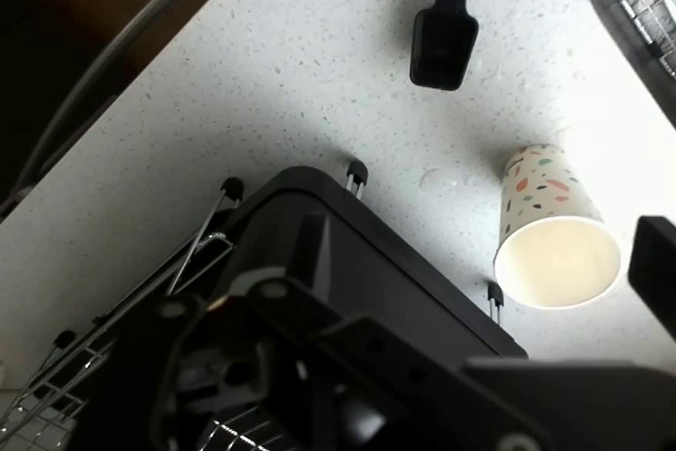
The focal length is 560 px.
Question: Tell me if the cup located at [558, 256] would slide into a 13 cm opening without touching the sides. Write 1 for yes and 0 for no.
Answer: 1

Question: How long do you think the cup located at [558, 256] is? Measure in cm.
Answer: 11.9 cm

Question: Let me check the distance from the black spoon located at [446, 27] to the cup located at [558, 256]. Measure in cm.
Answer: 18.2 cm

